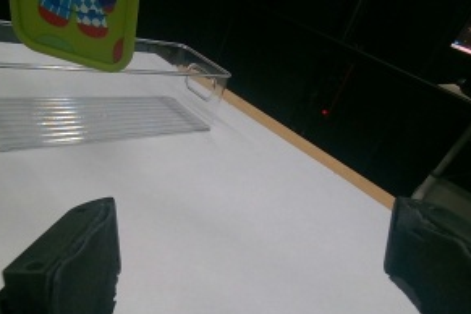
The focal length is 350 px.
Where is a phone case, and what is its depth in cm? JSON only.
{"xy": [76, 29], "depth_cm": 21.8}
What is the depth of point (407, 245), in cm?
8.3
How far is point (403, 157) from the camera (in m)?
1.628
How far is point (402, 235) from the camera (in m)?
0.084
